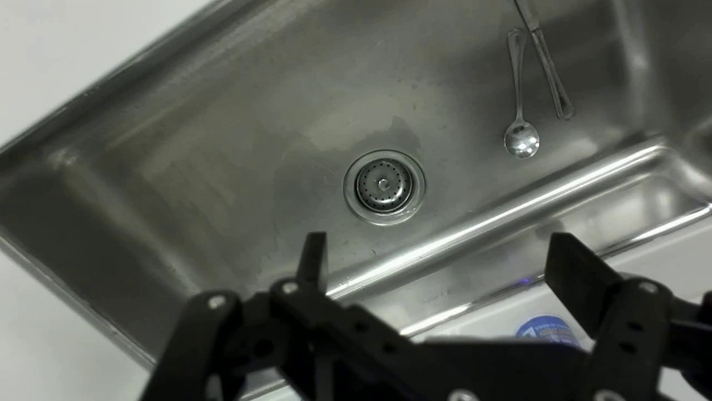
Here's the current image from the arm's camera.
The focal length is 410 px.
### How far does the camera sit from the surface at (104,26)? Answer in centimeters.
33.3 cm

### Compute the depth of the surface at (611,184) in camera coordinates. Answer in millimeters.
541 mm

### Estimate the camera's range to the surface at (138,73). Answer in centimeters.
43.4 cm

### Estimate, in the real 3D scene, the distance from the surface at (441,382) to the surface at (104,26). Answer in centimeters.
38.4 cm

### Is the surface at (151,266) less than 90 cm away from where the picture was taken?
yes

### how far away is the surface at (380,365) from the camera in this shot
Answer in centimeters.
8.0 cm

